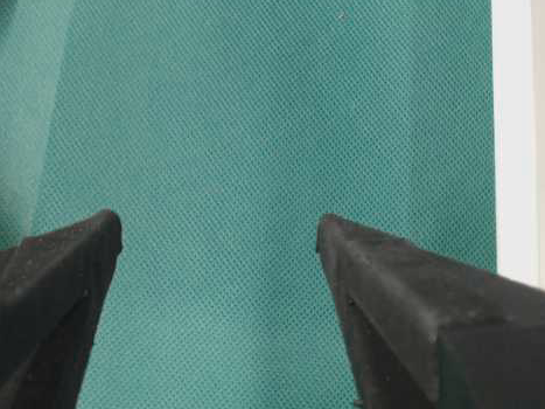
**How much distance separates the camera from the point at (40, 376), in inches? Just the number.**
4.8

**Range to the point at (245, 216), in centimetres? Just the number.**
23.1

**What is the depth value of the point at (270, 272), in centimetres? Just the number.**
22.9

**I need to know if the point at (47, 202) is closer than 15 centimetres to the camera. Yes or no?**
No

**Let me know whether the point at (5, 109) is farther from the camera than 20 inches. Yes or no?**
No

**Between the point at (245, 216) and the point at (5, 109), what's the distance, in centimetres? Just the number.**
8.0

